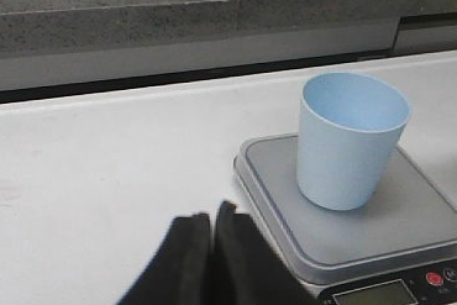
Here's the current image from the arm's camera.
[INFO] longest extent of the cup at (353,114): 3.9 in.
